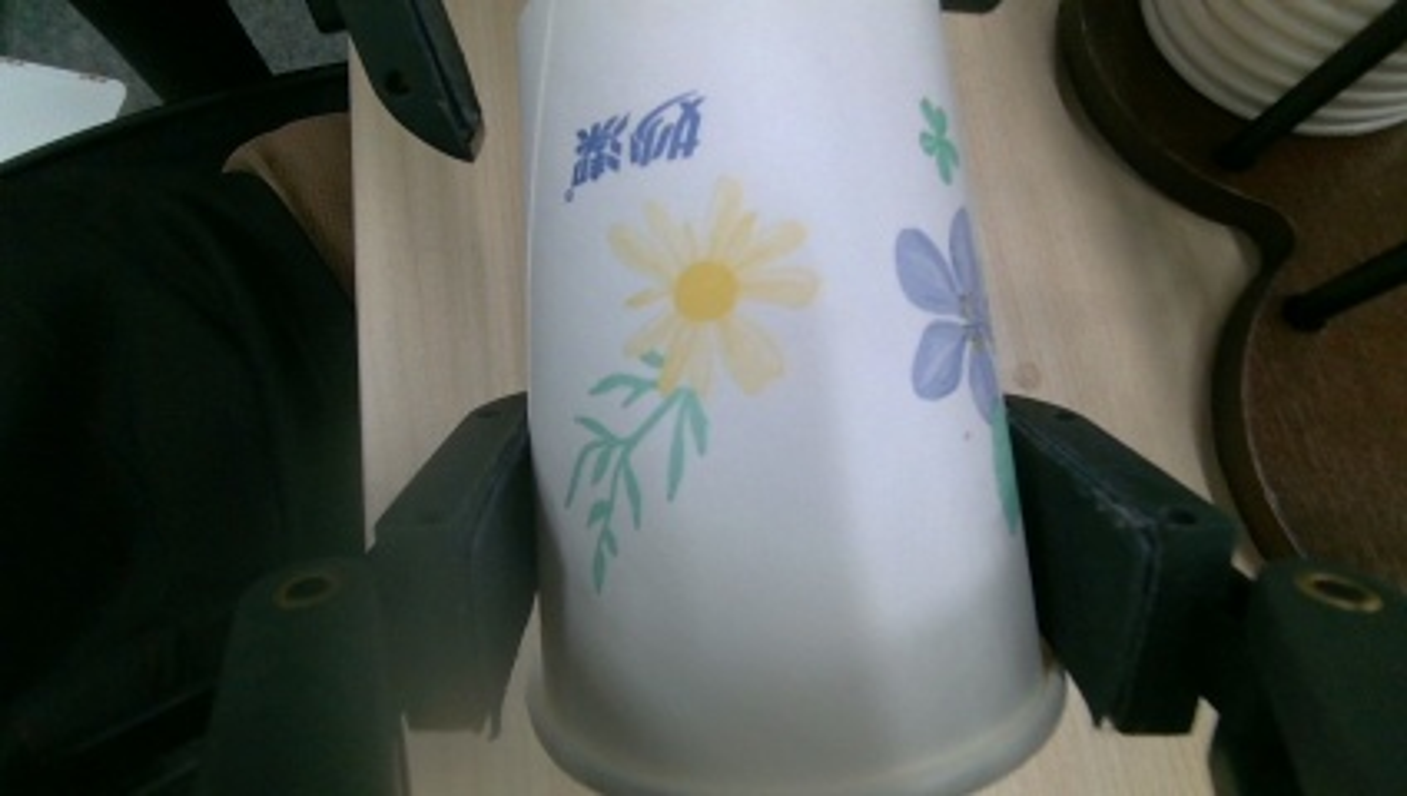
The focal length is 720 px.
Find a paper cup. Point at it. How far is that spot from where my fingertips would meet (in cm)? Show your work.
Where the fingertips would meet: pixel (759, 439), depth ≈ 11.2 cm
Paper cup: pixel (794, 641), depth ≈ 5.6 cm
Ahead = object depth - fingertip depth = 5.6 - 11.2 = -5.6 cm
Right of the fingertips ≈ -0.2 cm
Down from the fingertips ≈ 1.2 cm
Total distance = sqrt(ahead^2 + right^2 + down^2) = sqrt((-5.6)^2 + (-0.2)^2 + 1.2^2) = 5.7 cm
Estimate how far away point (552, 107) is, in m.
0.07
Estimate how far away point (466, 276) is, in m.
0.17
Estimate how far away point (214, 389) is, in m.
0.22
